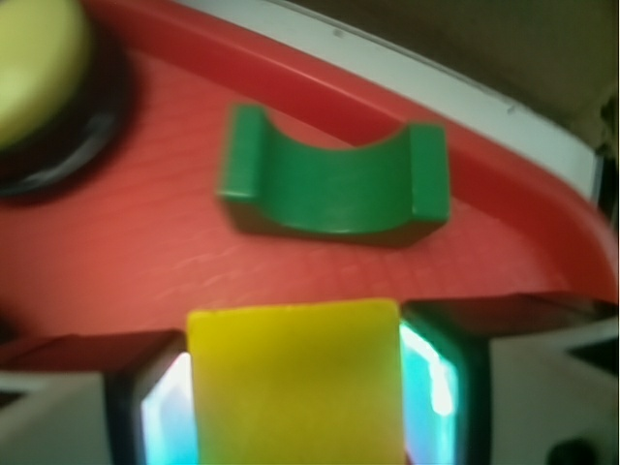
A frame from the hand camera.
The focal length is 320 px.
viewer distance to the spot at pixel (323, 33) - 14 centimetres
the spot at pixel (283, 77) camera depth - 11 centimetres
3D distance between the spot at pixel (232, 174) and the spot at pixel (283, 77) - 5 centimetres
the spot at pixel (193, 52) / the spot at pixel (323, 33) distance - 6 centimetres
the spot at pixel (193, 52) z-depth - 12 centimetres
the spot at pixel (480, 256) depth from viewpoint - 11 centimetres
